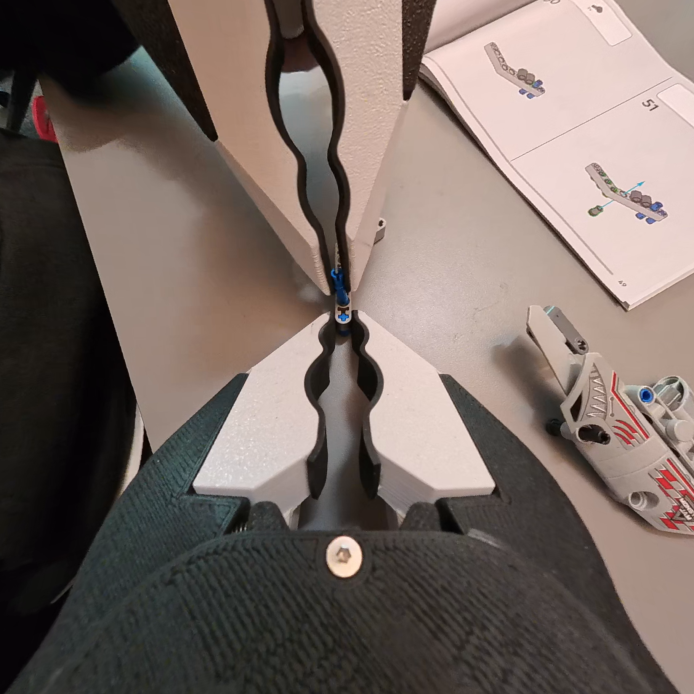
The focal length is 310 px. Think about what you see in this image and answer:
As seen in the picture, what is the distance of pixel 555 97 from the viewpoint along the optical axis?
0.18 metres

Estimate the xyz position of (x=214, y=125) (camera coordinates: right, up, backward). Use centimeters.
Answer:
(-4.0, 6.7, -9.1)

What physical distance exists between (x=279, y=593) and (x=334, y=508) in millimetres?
94

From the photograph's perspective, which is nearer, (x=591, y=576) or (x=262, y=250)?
(x=591, y=576)

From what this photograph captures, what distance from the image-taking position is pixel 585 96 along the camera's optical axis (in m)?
0.18

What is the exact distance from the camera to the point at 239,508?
0.199 feet

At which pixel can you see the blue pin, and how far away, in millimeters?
(338,283), 125 millimeters

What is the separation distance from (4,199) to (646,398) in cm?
31.5

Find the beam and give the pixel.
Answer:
(337, 256)

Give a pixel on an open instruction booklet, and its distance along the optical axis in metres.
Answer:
(571, 136), 0.174 metres

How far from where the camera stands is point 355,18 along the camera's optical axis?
82mm

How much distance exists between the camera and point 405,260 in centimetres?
16.2

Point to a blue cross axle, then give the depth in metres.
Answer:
(343, 314), 0.139 metres

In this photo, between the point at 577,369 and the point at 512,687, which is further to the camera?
the point at 577,369

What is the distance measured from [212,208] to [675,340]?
0.24 meters

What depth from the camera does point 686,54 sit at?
18.6 centimetres

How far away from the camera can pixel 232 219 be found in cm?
17.5

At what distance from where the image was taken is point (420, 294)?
0.16 metres

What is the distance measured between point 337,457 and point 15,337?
16.6 cm

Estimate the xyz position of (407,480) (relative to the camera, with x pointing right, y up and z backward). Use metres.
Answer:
(0.013, -0.028, -0.066)

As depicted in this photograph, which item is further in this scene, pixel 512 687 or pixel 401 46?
pixel 401 46
